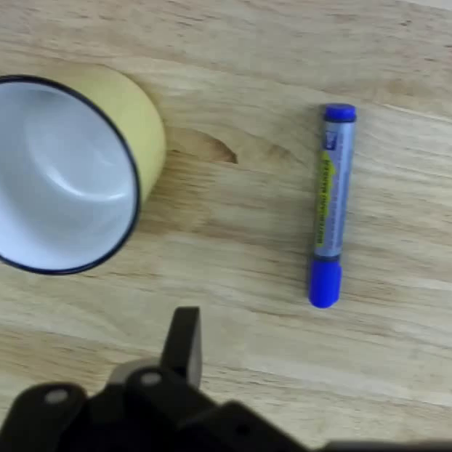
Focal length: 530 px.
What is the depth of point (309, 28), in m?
0.29
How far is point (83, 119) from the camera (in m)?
0.31
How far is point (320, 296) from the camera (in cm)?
34.5
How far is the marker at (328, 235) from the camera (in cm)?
33.4
